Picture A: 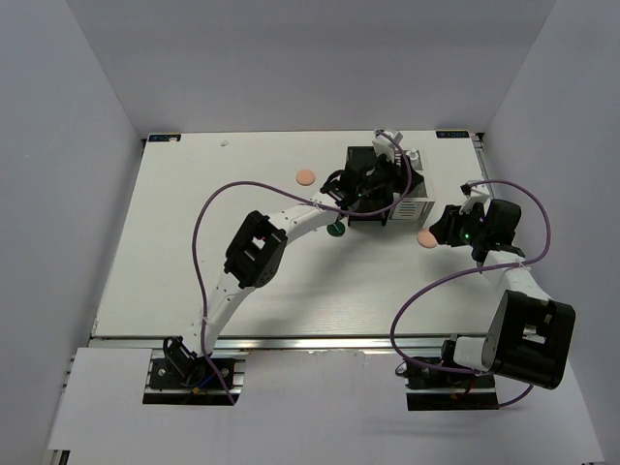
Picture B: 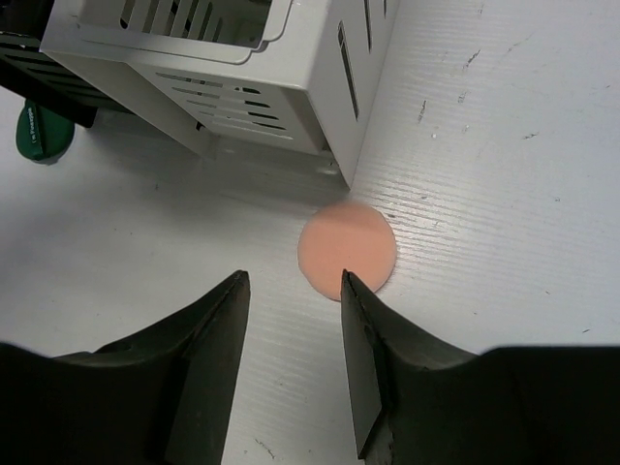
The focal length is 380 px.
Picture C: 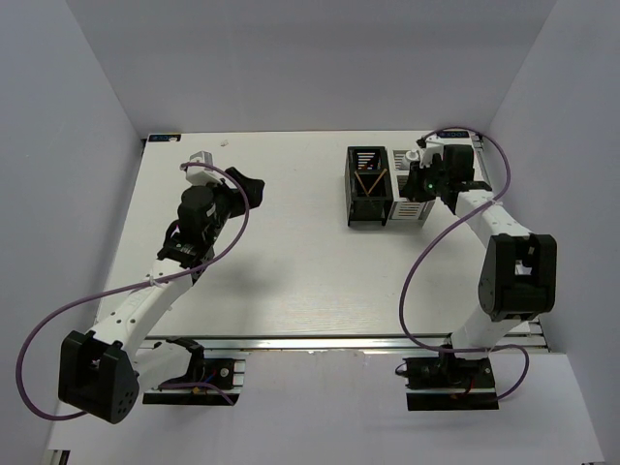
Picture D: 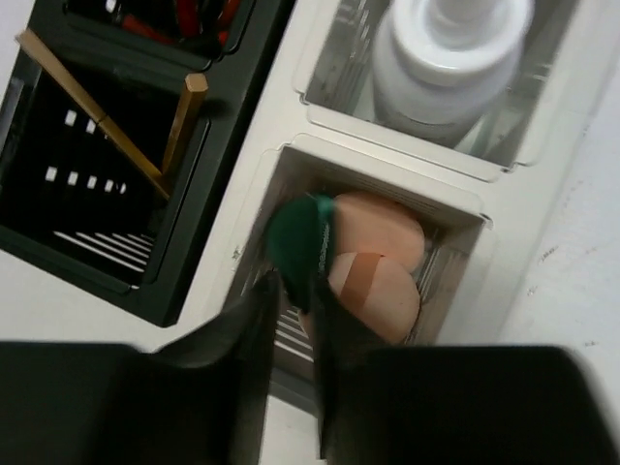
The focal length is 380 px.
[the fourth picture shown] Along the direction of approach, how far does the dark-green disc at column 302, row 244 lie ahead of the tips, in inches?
0.4
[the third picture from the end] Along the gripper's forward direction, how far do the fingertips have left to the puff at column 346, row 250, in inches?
2.3
